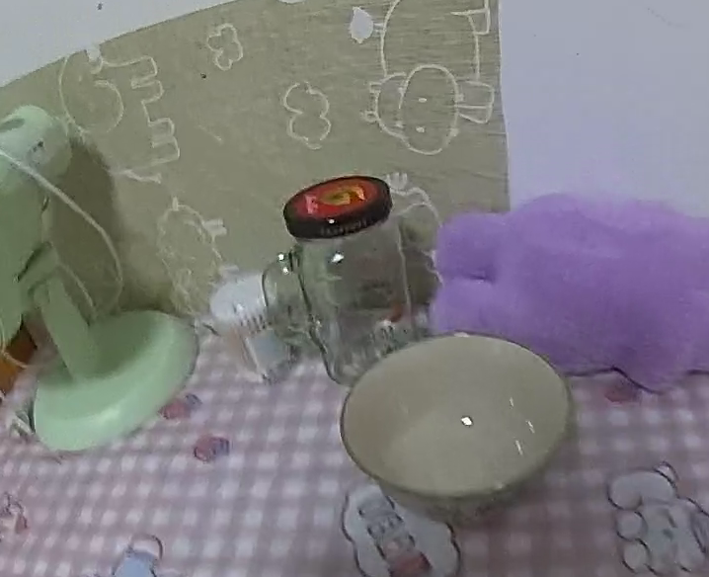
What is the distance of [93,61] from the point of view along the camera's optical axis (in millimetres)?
464

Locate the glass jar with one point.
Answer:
(354, 284)

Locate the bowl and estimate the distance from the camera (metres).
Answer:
[456,425], 0.357 metres

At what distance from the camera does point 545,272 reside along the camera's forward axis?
0.396 metres

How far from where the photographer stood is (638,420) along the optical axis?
367 millimetres

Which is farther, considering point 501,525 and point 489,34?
point 489,34

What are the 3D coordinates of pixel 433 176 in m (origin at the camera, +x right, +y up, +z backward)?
(0.058, 0.088, -0.467)

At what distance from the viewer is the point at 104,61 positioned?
463mm

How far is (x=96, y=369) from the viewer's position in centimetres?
51.5

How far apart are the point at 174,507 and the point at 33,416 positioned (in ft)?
0.744

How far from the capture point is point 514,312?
15.95 inches

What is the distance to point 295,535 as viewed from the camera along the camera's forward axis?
0.349 m

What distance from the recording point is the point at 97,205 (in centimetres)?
54.6

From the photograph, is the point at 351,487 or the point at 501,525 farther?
the point at 351,487

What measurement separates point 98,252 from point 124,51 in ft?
0.687

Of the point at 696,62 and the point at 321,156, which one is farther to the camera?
the point at 321,156

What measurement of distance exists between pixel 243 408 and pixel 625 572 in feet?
0.991

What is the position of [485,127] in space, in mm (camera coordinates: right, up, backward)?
(91, 122, -435)

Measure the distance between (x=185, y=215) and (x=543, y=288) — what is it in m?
0.319
